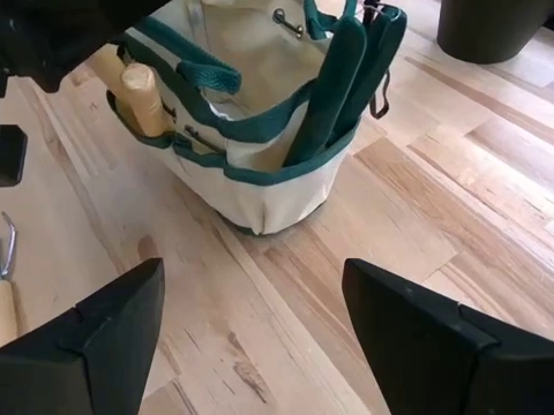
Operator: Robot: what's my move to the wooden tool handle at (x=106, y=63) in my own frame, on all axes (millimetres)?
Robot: Left 75 millimeters, up 58 millimeters and forward 120 millimeters
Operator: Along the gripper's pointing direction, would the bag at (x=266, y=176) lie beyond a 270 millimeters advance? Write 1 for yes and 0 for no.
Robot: 0
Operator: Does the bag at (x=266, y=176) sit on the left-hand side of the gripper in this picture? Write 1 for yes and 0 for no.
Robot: 0
